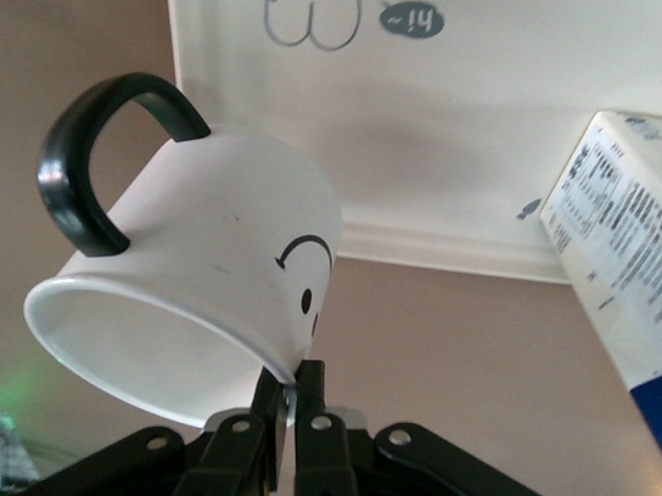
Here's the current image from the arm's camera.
Please work out how wide the white smiley cup is. (in mm) 92
Along the viewing direction, how far away is the white smiley cup in mm? 126
